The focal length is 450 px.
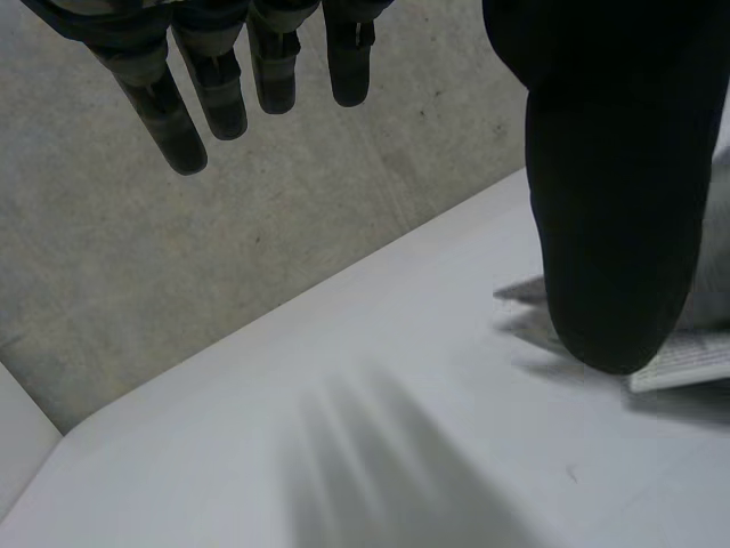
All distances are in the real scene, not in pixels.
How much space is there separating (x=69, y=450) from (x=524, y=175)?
2.326 ft

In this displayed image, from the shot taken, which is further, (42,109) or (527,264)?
(42,109)

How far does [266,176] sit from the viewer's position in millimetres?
628

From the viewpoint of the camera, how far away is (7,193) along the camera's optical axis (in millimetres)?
544

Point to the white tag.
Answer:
(684,363)

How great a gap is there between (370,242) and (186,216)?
0.26 m

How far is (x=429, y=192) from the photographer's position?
0.70 m

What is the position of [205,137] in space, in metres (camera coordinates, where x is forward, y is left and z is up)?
(0.596, 0.214, 0.187)

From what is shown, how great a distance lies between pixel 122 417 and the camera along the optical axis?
0.53 metres

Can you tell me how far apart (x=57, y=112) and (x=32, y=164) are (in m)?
0.07

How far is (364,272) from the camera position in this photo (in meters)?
0.61

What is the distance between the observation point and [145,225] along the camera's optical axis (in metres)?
0.59

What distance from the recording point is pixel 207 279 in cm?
62.8

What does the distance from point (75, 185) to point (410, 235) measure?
451 mm

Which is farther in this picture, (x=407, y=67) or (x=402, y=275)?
(x=407, y=67)

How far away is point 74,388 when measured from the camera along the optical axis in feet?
1.98

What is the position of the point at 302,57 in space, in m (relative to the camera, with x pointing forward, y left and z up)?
(0.616, 0.087, 0.304)

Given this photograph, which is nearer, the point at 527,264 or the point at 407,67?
the point at 527,264
